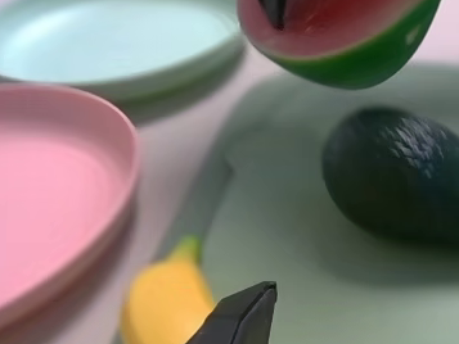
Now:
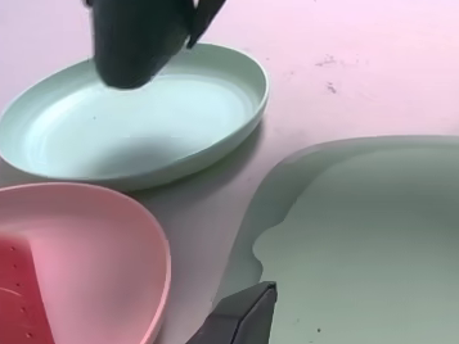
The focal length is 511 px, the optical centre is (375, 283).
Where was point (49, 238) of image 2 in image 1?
[22, 139]
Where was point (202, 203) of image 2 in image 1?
[180, 116]
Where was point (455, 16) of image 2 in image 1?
out of view
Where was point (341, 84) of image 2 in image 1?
hidden
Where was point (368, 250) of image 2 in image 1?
hidden
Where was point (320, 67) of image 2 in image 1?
out of view
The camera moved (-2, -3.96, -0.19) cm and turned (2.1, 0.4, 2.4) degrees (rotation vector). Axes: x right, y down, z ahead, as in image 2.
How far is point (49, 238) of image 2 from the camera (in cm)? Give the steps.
Same point in image 1: (22, 139)
Lens distortion: small
With the camera's turn undone = (22, 139) rotated by (-2.1, -0.4, -2.4) degrees = (15, 173)
Shift in y = 173 - 238 = -65 px
Pixels from centre = 173 - 283 = -110 px
Depth = (focal length * move down - pixels from centre * move ahead) / shift = (511 * (-3.96) - (-110) * (-0.19)) / (-65) = (-2023.56 - 20.9) / (-65) = -2044.46 / (-65) = 31.5 cm
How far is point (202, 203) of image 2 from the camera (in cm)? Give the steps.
Same point in image 1: (180, 116)
Lens distortion: small
With the camera's turn undone = (180, 116) rotated by (-2.1, -0.4, -2.4) degrees = (172, 144)
Shift in y = 144 - 203 = -59 px
Pixels from centre = 144 - 283 = -139 px
Depth = (focal length * move down - pixels from centre * move ahead) / shift = (511 * (-3.96) - (-139) * (-0.19)) / (-59) = (-2023.56 - 26.41) / (-59) = -2049.97 / (-59) = 34.7 cm
